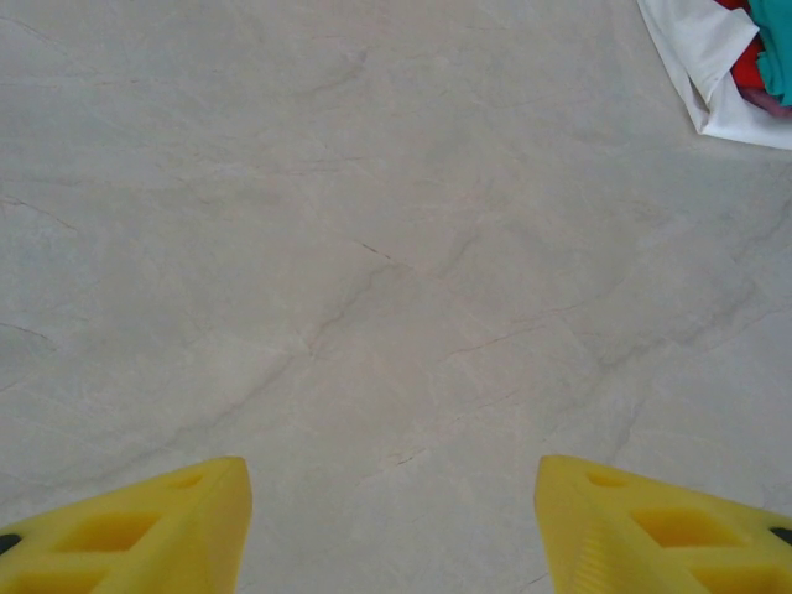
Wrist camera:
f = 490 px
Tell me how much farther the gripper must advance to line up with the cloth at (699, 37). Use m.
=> Approx. 0.343 m.
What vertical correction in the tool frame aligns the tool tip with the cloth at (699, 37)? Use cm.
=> The gripper should go 9.0 cm up.
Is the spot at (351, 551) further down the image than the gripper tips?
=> Yes.
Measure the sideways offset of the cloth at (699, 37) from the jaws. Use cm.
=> Probably 23.4 cm to the right.
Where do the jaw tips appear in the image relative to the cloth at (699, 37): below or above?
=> In the image, the jaw tips are below the cloth at (699, 37).
